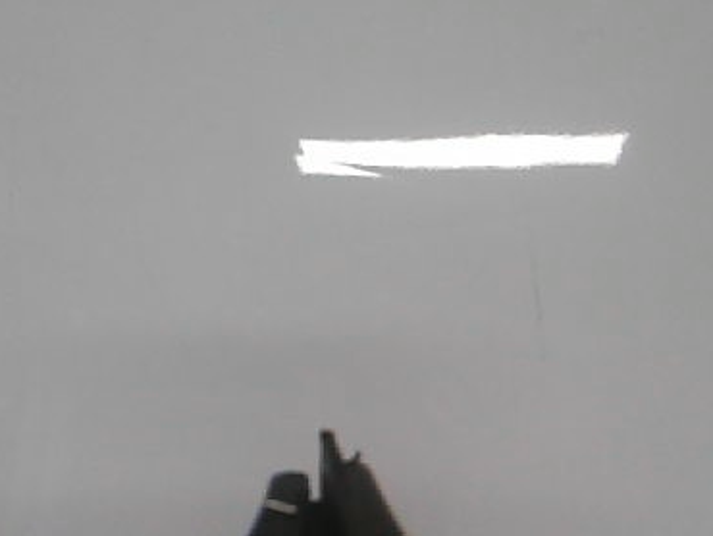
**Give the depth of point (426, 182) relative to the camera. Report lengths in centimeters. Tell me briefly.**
Point (426, 182) is at a depth of 34.3 cm.

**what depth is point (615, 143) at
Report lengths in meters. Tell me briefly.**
The camera sees point (615, 143) at a depth of 0.340 m.

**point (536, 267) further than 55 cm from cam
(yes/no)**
no

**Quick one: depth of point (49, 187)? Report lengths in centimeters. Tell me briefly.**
The estimated depth of point (49, 187) from the camera is 34.9 cm.

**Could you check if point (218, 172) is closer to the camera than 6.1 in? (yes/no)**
no

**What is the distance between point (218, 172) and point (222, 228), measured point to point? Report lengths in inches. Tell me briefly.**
The direct distance between point (218, 172) and point (222, 228) works out to 0.8 in.

